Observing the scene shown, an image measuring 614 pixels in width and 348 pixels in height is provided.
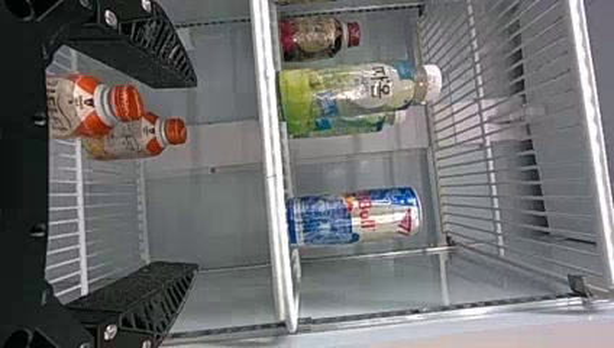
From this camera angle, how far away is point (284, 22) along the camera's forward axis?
48.7 centimetres

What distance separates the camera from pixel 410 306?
0.31 meters

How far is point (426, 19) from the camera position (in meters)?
0.59

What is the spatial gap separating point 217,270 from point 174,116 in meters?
0.31

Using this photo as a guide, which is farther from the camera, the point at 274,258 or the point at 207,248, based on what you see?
the point at 207,248

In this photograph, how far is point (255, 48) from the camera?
0.27 meters

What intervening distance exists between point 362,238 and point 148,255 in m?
0.46

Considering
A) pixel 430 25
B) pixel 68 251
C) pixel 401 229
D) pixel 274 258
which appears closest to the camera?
pixel 274 258

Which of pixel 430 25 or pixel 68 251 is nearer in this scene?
pixel 68 251

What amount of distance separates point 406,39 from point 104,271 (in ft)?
2.20

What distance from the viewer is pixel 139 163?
59.0 cm

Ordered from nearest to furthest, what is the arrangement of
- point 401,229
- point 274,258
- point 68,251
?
point 274,258 < point 401,229 < point 68,251

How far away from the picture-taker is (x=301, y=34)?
1.579 ft

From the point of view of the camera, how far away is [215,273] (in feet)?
1.81

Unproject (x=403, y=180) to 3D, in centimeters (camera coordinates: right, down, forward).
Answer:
(18.0, 1.6, 61.9)

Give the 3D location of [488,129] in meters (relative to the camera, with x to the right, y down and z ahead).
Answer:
(0.337, -0.082, 0.596)

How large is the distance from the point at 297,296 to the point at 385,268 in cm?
18.1

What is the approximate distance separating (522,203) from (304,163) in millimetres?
423

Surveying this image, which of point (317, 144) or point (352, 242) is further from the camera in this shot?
point (317, 144)

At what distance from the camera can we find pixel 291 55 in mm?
498

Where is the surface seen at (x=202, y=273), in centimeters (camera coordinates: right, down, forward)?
(-19.6, 18.0, 56.0)

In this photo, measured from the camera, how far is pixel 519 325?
25.2cm

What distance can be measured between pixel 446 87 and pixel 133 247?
2.146ft
